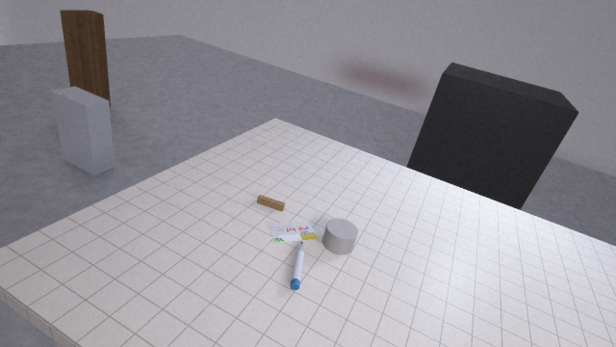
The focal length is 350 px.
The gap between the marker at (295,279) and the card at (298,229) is 1.2 centimeters.
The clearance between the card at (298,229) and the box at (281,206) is 3.4 centimeters.
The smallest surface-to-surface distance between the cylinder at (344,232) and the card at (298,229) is 0.9 centimeters.
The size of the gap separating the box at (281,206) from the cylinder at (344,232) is 10.2 centimeters.
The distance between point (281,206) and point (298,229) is 6.5 centimeters.
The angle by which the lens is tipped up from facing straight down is 61 degrees.
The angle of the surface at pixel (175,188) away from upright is 90 degrees.
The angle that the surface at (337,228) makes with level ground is 0 degrees.
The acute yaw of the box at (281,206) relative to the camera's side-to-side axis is 16 degrees.
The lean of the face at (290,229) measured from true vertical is 90 degrees.
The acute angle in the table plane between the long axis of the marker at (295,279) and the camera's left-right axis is 85 degrees.
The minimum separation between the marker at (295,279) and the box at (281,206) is 9.9 centimeters.
